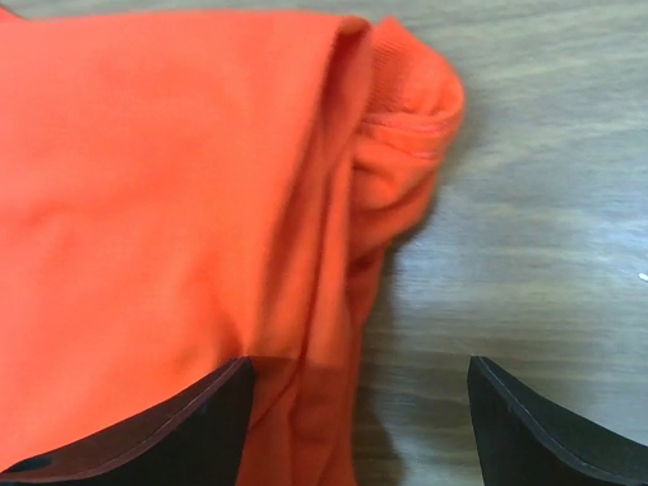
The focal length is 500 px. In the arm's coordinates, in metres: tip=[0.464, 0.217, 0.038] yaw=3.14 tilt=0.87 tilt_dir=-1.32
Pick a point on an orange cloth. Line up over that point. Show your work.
Orange cloth: at (194, 183)
Where the gripper would land: (377, 360)
Gap right in the picture ~ -0.045 m
Gap up in the picture ~ 0.056 m
Picture right, in the arm's axes = (cos(yaw), sin(yaw)) = (cos(3.14), sin(3.14)) = (-1.000, 0.002)
Picture up, in the arm's axes = (-sin(yaw), cos(yaw)) = (-0.002, -1.000)
Move = gap right * picture right + gap up * picture up = -0.045 * (-1.000, 0.002) + 0.056 * (-0.002, -1.000) = (0.045, -0.056) m
Goal = tip + move = (0.464, 0.217) + (0.045, -0.056) = (0.509, 0.161) m
Distance to move = sqrt(0.045**2 + (-0.056)**2) = 0.072 m
Lined up before the move (within 0.02 m)? 0.072 >= 0.02, so no
